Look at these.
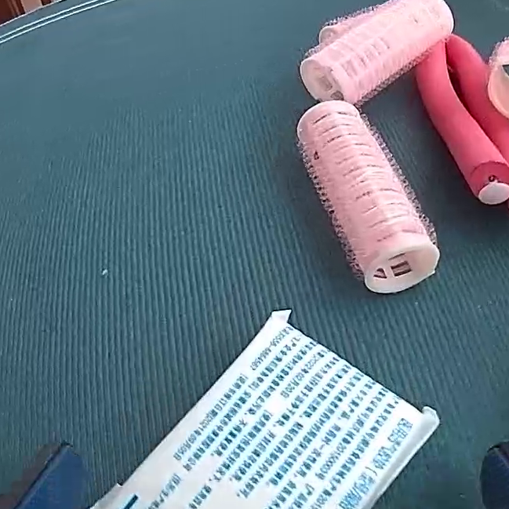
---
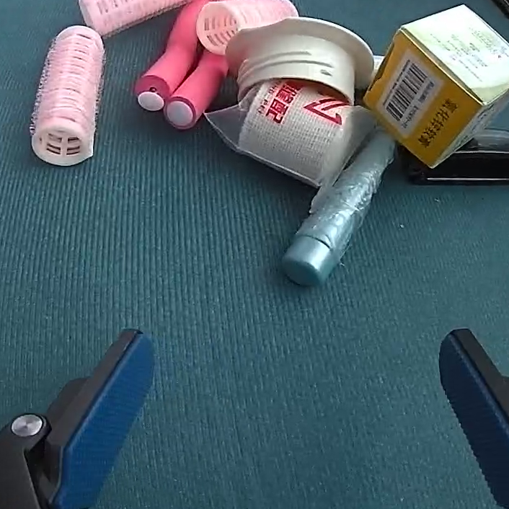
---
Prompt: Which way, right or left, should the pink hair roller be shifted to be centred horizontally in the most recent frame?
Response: Right.

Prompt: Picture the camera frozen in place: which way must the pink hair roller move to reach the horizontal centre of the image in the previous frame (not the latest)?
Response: Left.

